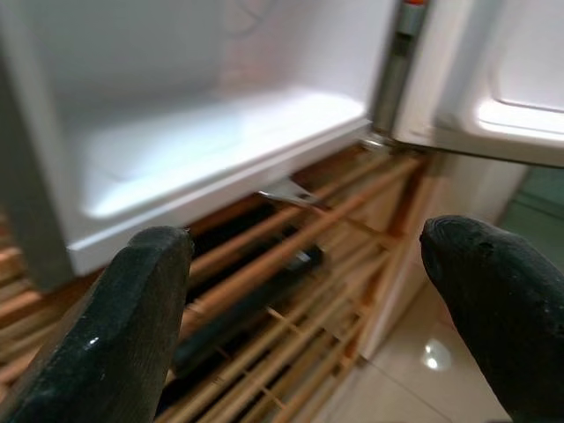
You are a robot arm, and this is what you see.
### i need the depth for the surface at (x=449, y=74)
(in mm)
roughly 381 mm

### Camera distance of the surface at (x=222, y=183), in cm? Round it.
roughly 30 cm

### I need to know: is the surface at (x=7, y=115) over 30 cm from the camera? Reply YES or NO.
NO

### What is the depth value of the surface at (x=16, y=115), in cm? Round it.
roughly 16 cm

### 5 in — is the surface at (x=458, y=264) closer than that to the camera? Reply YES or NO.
YES

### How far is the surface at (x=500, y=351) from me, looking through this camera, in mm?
roughly 72 mm

